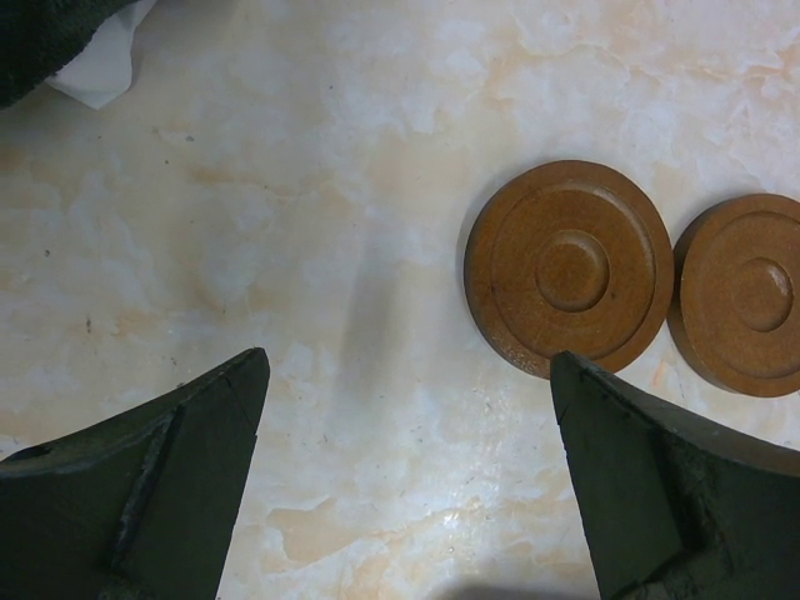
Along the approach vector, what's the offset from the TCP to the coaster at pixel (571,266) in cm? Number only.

8.8

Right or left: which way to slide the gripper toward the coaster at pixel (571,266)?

right

